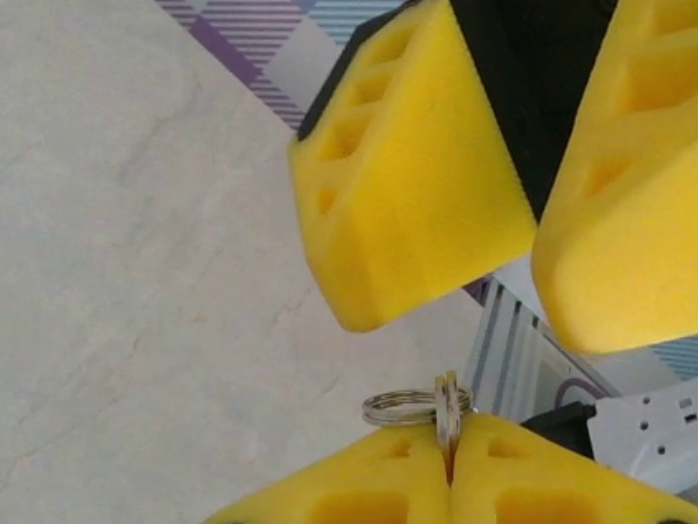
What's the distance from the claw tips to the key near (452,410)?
0.012 m
